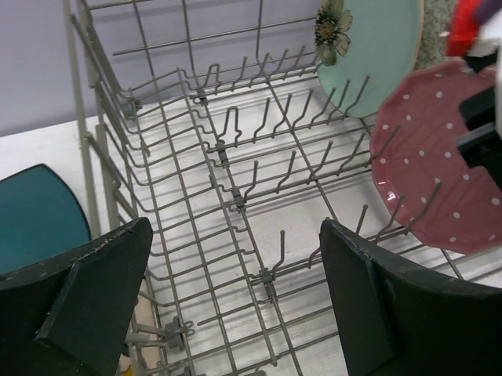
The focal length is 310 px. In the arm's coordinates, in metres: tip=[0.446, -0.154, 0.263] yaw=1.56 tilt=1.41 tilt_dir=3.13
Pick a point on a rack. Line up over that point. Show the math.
Rack: pixel (237, 202)
Going straight down, the gripper lands at: (231, 309)
Gap right in the image ≈ 0.004 m
Gap up in the image ≈ 0.130 m
Image right, in the arm's axes = (cos(yaw), sin(yaw)) = (cos(1.56), sin(1.56)) = (0.011, 1.000)
Image up, in the arm's axes = (-sin(yaw), cos(yaw)) = (-1.000, 0.011)
Move = gap right × image right + gap up × image up = 0.004 × (0.011, 1.000) + 0.130 × (-1.000, 0.011) = (-0.130, 0.005) m
Target = tip + move = (0.446, -0.154) + (-0.130, 0.005) = (0.316, -0.149) m
Distance to move = √((-0.130)² + 0.005²) = 0.130 m
Lined up to begin with (within 0.02 m)? 0.130 ≥ 0.02, so no
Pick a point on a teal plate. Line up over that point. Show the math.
Teal plate: pixel (35, 211)
Going straight down, the gripper lands at: (231, 309)
Gap right in the image ≈ -0.260 m
Gap up in the image ≈ 0.113 m
Image right, in the arm's axes = (cos(yaw), sin(yaw)) = (cos(1.56), sin(1.56)) = (0.011, 1.000)
Image up, in the arm's axes = (-sin(yaw), cos(yaw)) = (-1.000, 0.011)
Move = gap right × image right + gap up × image up = -0.260 × (0.011, 1.000) + 0.113 × (-1.000, 0.011) = (-0.116, -0.259) m
Target = tip + move = (0.446, -0.154) + (-0.116, -0.259) = (0.330, -0.413) m
Distance to move = √((-0.116)² + (-0.259)²) = 0.284 m
Lined up to begin with (within 0.02 m)? 0.284 ≥ 0.02, so no
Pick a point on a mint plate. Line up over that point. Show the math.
Mint plate: pixel (376, 47)
Going straight down, the gripper lands at: (231, 309)
Gap right in the image ≈ 0.171 m
Gap up in the image ≈ 0.288 m
Image right, in the arm's axes = (cos(yaw), sin(yaw)) = (cos(1.56), sin(1.56)) = (0.011, 1.000)
Image up, in the arm's axes = (-sin(yaw), cos(yaw)) = (-1.000, 0.011)
Move = gap right × image right + gap up × image up = 0.171 × (0.011, 1.000) + 0.288 × (-1.000, 0.011) = (-0.286, 0.174) m
Target = tip + move = (0.446, -0.154) + (-0.286, 0.174) = (0.160, 0.020) m
Distance to move = √((-0.286)² + 0.174²) = 0.335 m
Lined up to begin with (within 0.02 m)? 0.335 ≥ 0.02, so no
